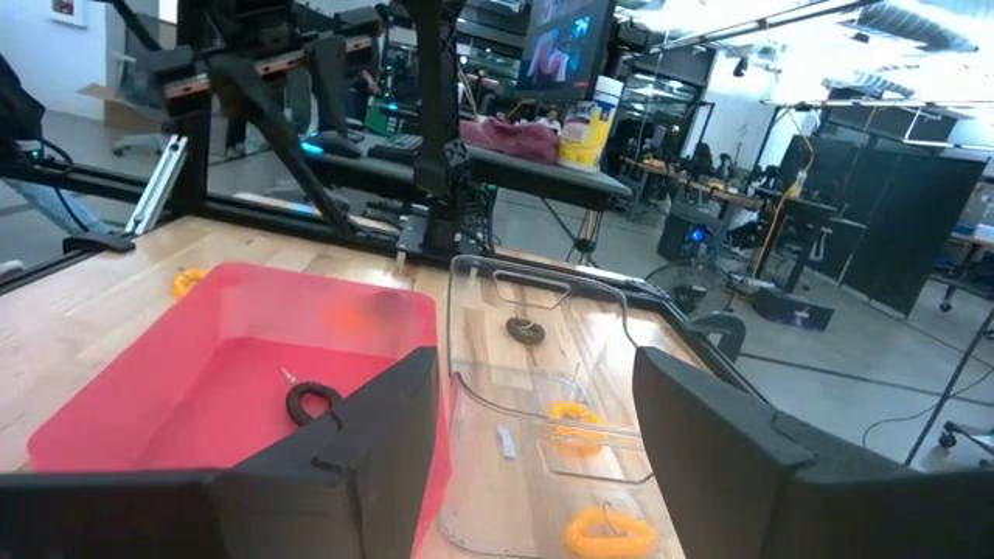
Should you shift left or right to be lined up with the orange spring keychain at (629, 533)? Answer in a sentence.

To line up with the orange spring keychain at (629, 533), the gripper must shift right.

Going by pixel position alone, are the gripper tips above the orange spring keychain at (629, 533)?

Yes.

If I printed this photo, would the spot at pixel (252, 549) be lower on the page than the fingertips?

Yes.

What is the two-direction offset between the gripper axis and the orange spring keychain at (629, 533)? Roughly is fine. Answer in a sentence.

Aligning the claw with the orange spring keychain at (629, 533) in gripper coordinates takes 8 cm to the right and 21 cm down.

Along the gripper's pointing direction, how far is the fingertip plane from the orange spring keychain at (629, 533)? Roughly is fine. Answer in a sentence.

Only counting the approach direction, the orange spring keychain at (629, 533) is forward of the fingertip plane by 15 cm.

